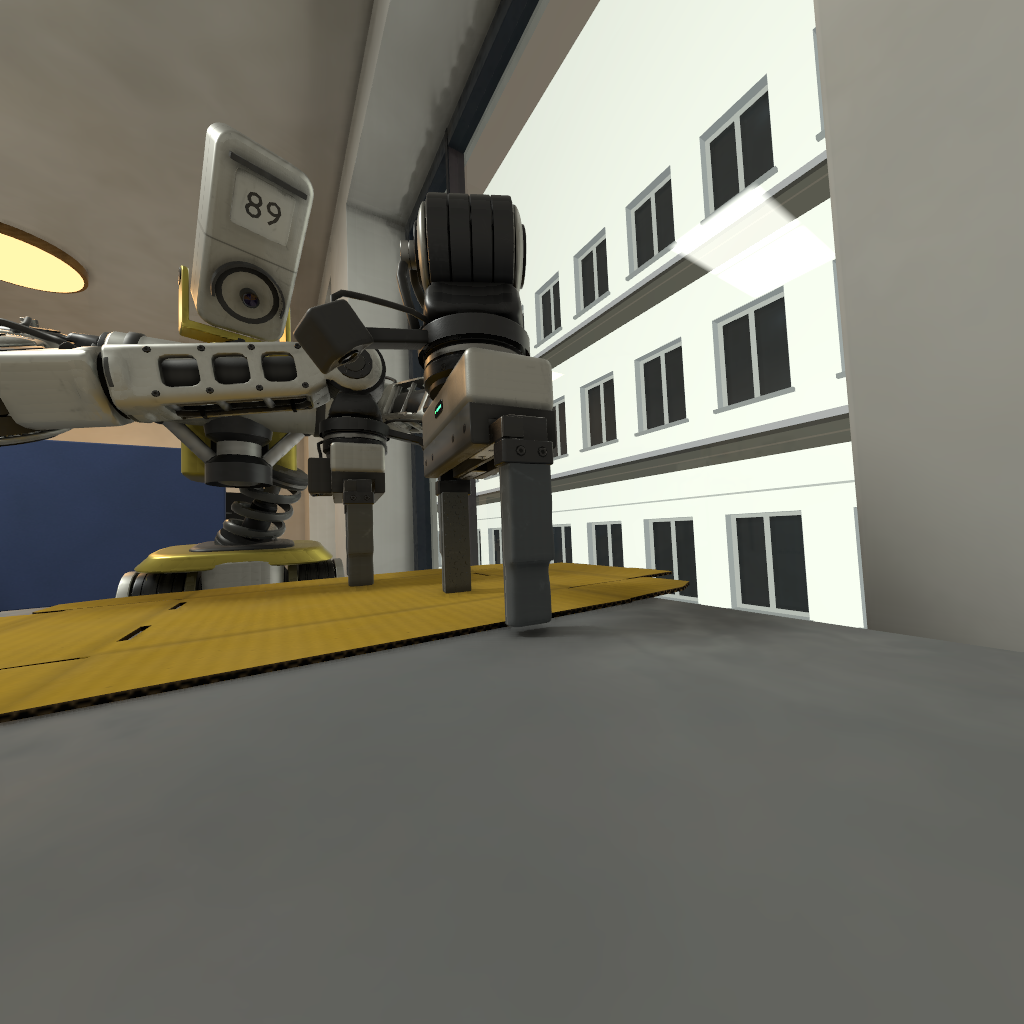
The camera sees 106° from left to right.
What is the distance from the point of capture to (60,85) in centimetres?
153.9

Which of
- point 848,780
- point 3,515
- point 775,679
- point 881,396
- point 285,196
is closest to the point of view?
point 848,780

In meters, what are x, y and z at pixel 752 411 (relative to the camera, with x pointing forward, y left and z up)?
(5.577, -3.526, 1.473)

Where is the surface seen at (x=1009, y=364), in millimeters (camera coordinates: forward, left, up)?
(190, -249, 74)

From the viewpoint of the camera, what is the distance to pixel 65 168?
73.85 inches

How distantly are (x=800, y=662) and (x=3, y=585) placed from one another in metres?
2.40

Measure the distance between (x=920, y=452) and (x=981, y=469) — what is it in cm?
2.5

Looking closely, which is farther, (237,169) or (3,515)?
(3,515)

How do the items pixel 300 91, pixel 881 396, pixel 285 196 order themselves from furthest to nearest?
pixel 300 91 → pixel 285 196 → pixel 881 396

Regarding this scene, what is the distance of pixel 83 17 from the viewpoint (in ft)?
4.41

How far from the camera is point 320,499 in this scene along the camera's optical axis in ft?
12.97

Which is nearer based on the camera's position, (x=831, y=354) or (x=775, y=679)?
(x=775, y=679)

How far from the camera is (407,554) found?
6.251 feet

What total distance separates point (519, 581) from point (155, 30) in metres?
2.52

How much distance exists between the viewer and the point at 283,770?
0.08m

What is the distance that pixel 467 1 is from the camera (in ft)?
3.82

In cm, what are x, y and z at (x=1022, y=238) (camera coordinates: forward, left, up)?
(18.7, -25.0, 13.4)

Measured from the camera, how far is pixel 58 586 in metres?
1.50

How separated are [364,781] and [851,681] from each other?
0.13 metres

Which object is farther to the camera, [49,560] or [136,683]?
[49,560]

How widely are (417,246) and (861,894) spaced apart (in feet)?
0.94

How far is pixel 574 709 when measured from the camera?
9.9 centimetres

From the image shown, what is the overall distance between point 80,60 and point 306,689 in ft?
9.02
